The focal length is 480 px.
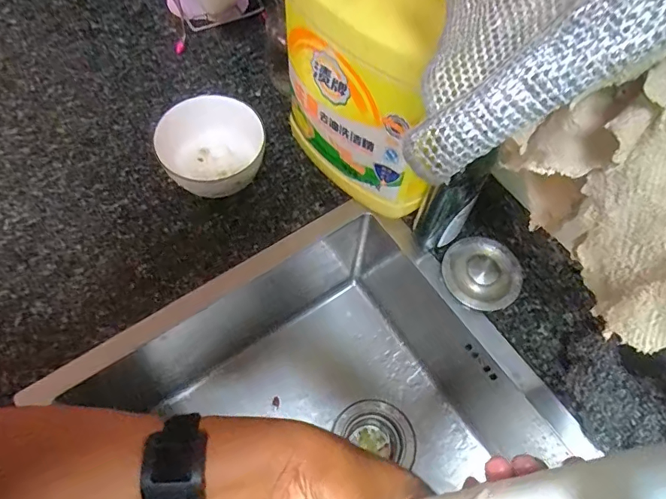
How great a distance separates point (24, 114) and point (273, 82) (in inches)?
12.43

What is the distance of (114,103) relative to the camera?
0.604 metres

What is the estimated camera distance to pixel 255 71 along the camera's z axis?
635mm

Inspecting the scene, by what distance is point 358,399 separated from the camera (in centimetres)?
65.9

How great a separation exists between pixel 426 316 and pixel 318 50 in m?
0.409

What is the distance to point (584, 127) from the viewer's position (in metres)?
0.188

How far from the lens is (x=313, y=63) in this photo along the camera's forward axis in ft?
1.414

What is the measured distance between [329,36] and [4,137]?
17.03 inches

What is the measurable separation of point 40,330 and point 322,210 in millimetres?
317

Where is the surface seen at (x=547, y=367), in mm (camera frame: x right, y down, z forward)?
(215, 118, 479)

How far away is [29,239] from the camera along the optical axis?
0.525 m

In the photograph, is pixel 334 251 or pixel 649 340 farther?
pixel 334 251

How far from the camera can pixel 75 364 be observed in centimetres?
46.4

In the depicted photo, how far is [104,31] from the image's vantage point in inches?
26.57

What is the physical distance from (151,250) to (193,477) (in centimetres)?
29.7

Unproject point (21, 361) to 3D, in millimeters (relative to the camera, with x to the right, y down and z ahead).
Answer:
(-300, 108, 461)

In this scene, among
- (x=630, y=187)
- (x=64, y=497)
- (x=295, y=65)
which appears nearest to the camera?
(x=630, y=187)

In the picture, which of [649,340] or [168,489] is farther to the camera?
[168,489]

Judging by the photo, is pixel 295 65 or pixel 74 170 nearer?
pixel 295 65

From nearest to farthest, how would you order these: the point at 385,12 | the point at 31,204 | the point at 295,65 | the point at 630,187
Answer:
the point at 630,187 → the point at 385,12 → the point at 295,65 → the point at 31,204

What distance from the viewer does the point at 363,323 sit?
2.342 feet

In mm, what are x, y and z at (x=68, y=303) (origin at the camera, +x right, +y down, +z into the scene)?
(-272, 56, 492)

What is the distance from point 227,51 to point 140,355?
16.11 inches
